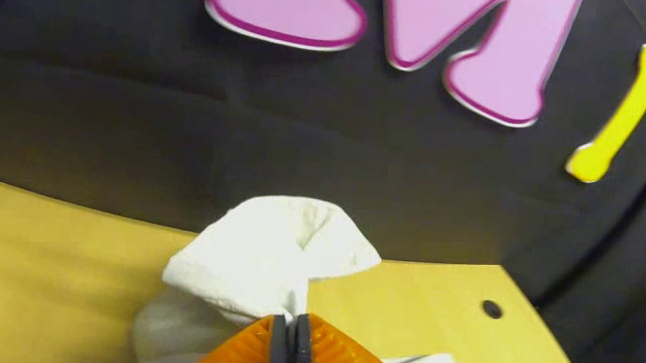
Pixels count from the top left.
(1) Tell me the distance between the camera and the spot at column 434, row 97. I need it in meters. Answer in a sentence.
Solution: In this image, the depth of the spot at column 434, row 97 is roughly 0.276 metres.
(2) Estimate the distance that separates the spot at column 162, row 14 and the spot at column 159, row 288. I need it in meters. Answer in a sentence.
Solution: Between the spot at column 162, row 14 and the spot at column 159, row 288, the distance is 0.329 metres.
(3) Tell me: the spot at column 159, row 288 or the spot at column 315, row 91, which is nearer the camera? Answer in a sentence.
Solution: For the spot at column 159, row 288 versus the spot at column 315, row 91, closer to the camera is the spot at column 315, row 91.
(4) Verify: the spot at column 162, row 14 has smaller depth from the camera than the spot at column 205, row 170. Reply YES or NO.
Solution: YES
(5) What's the distance from my viewpoint to the spot at column 103, row 300? I need it in meters. Answer in a sentence.
Solution: Along the camera's viewing axis, the spot at column 103, row 300 is 0.273 metres out.
(6) What distance separates the spot at column 310, row 238 from the camera? I need it in meters. Answer in a sentence.
Solution: The range from the camera to the spot at column 310, row 238 is 0.191 metres.
(7) I want to know how far the spot at column 205, row 170 is from the spot at column 310, row 238. I need it in meters. Answer in a sentence.
Solution: The real-world distance between the spot at column 205, row 170 and the spot at column 310, row 238 is approximately 0.177 metres.
